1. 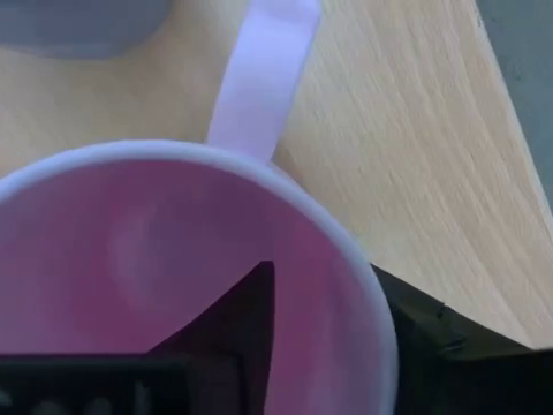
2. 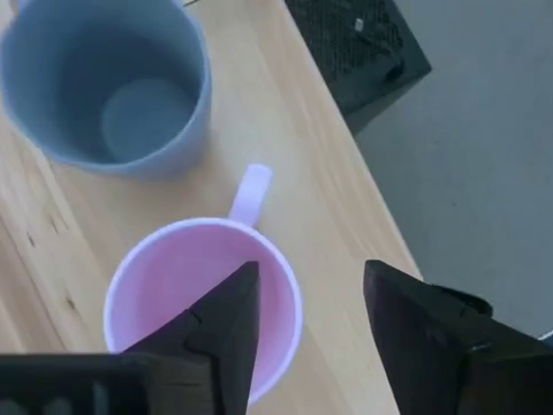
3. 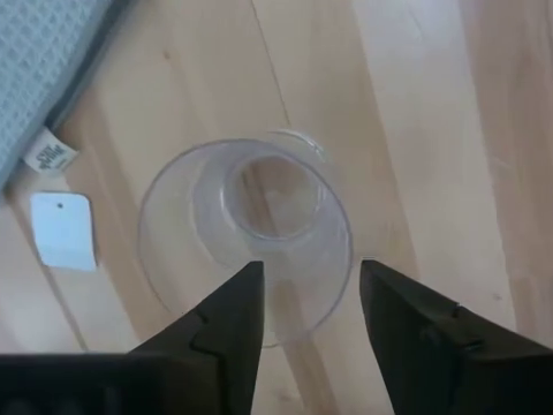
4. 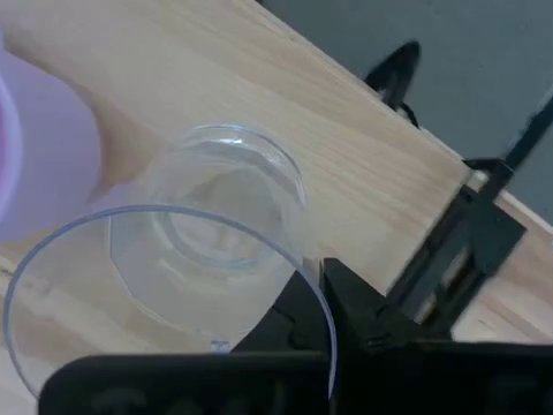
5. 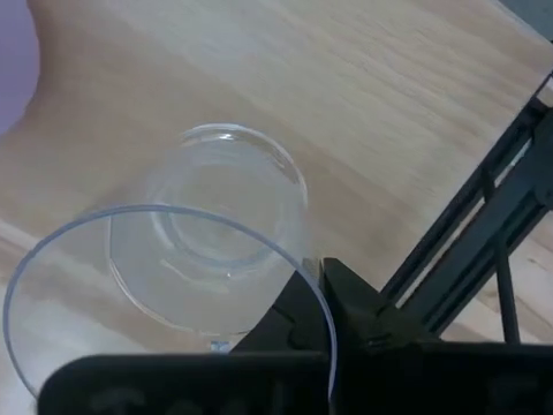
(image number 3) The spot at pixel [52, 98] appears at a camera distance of 7.4 inches.
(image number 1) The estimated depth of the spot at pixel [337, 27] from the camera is 5.5 inches.
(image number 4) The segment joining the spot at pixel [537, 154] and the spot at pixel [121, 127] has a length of 56.0 inches.
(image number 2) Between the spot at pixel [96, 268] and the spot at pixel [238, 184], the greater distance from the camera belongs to the spot at pixel [96, 268].
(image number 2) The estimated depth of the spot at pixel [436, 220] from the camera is 52.2 inches.
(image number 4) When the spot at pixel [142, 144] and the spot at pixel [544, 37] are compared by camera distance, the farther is the spot at pixel [544, 37].
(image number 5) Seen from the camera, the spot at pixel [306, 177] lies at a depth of 6.7 inches.
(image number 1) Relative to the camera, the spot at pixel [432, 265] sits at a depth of 6.3 inches.
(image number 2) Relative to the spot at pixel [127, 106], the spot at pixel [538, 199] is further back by 44.2 inches.
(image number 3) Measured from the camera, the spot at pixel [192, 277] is 8.6 inches away.
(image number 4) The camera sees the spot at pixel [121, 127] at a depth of 8.2 inches.
